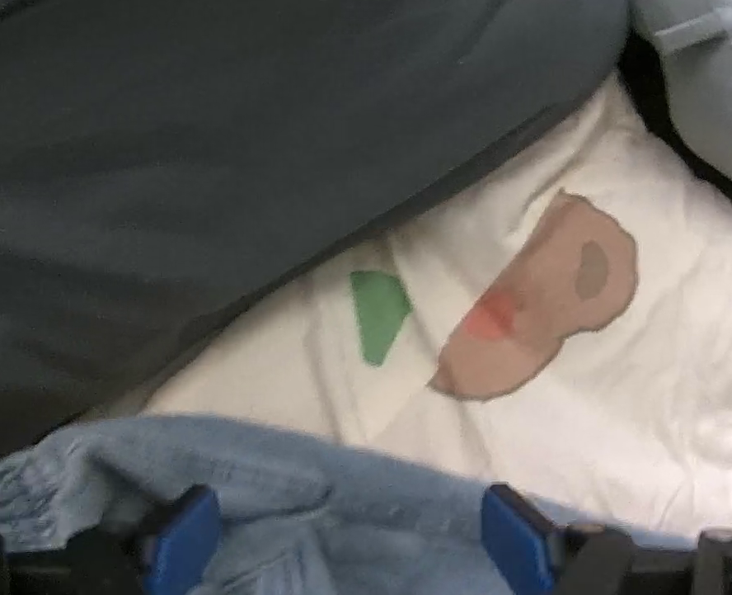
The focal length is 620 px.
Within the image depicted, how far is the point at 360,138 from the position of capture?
254 mm

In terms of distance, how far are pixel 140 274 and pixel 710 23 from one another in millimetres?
317

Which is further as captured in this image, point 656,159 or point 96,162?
point 656,159

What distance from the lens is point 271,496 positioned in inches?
8.87

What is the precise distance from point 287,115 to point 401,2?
0.065m

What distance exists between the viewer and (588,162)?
1.081 ft

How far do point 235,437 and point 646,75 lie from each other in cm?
33.0

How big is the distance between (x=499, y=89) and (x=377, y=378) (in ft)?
0.507

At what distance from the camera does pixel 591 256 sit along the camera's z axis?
31.4cm

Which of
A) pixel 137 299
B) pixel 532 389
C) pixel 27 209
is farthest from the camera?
pixel 532 389

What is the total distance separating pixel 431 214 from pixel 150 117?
167mm

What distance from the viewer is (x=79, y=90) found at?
0.597ft

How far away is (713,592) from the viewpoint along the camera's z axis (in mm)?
70

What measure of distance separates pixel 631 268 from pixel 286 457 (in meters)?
0.212

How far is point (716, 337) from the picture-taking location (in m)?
0.309

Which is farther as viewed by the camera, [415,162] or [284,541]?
[415,162]

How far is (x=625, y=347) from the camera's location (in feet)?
1.005

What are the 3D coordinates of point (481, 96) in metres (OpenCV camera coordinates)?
(0.054, -0.095, 0.274)

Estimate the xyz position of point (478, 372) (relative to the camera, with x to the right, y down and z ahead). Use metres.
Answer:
(0.057, 0.037, 0.302)

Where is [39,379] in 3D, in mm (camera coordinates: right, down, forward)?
(-135, 31, 225)

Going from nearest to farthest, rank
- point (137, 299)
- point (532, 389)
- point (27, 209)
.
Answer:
1. point (27, 209)
2. point (137, 299)
3. point (532, 389)

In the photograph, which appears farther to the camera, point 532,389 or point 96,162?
point 532,389

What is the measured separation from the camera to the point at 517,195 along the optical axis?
0.316 m
